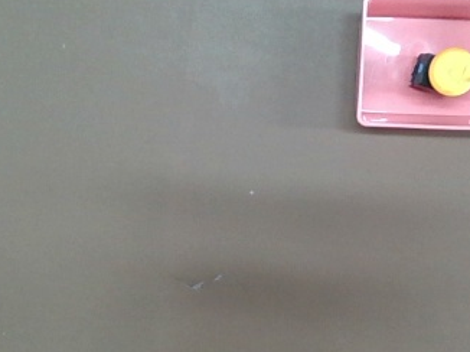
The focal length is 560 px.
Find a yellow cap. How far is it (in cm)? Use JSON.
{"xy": [454, 68], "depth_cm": 44.8}
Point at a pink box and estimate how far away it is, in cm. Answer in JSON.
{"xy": [407, 25], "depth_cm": 52.0}
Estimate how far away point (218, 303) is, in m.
0.575
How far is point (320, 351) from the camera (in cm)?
58.1
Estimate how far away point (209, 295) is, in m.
0.573
